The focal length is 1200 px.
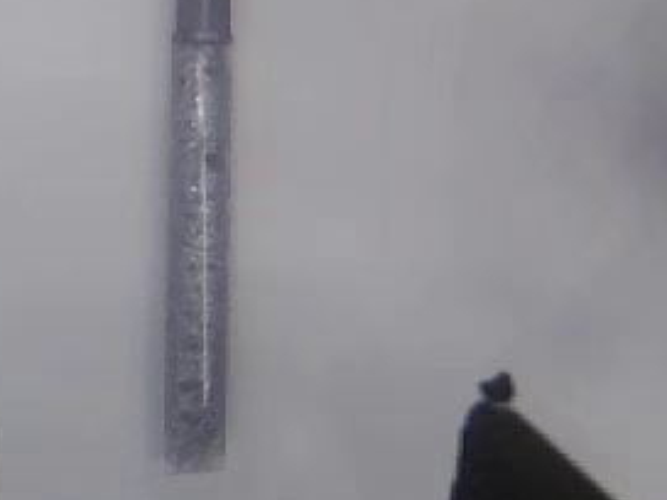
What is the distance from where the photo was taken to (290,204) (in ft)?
0.926

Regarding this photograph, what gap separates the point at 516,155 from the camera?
29.2 cm

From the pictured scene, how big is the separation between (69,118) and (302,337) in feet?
0.244

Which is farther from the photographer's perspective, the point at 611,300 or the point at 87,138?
the point at 611,300

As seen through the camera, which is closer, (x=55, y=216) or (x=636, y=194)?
(x=55, y=216)

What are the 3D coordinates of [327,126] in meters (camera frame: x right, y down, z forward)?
(-0.001, -0.029, 0.282)

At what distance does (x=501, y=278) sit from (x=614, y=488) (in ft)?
0.190

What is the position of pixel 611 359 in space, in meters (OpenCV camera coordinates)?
(0.066, 0.026, 0.301)

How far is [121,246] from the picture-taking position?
0.275 metres

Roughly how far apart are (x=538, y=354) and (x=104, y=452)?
0.105 metres

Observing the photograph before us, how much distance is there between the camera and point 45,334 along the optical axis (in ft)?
0.896

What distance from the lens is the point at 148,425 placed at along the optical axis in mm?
280

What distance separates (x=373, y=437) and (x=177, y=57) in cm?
10.1

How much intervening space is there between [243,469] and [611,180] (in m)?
0.111

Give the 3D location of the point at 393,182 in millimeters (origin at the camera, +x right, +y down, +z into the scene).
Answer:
(14, -16, 287)

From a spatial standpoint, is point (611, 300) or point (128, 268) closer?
point (128, 268)

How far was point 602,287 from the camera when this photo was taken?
0.981 feet

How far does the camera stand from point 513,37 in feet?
0.949

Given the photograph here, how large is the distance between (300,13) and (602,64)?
7.3 cm

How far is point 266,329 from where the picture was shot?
0.931ft

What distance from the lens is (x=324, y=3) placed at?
280 millimetres
